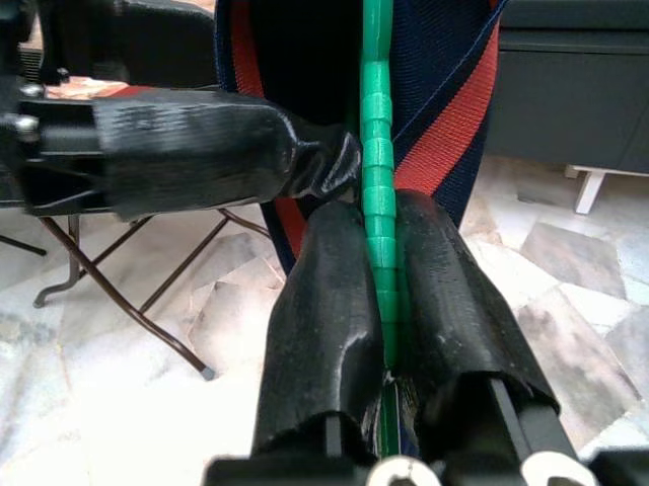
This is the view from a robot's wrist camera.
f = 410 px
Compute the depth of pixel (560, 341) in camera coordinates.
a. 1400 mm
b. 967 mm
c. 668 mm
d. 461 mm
b
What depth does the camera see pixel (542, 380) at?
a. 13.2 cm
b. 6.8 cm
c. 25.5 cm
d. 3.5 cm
b
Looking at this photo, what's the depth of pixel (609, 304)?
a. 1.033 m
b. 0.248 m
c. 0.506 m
a
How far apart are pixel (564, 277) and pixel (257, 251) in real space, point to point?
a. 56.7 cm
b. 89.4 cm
b
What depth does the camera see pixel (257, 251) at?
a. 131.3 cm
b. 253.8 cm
a
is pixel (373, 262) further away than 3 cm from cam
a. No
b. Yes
b
